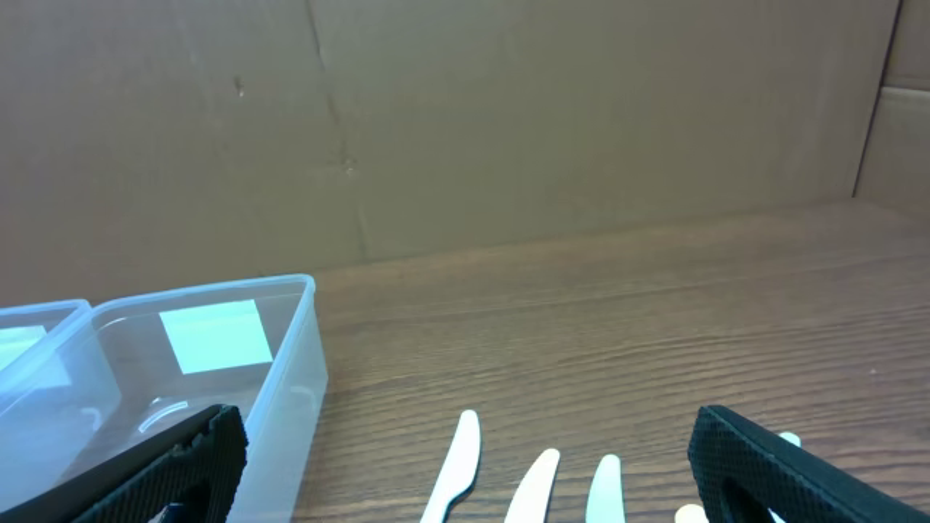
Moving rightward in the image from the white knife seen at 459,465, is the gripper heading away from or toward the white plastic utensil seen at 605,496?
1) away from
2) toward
2)
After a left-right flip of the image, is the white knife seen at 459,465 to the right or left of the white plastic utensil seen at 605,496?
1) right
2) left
1)
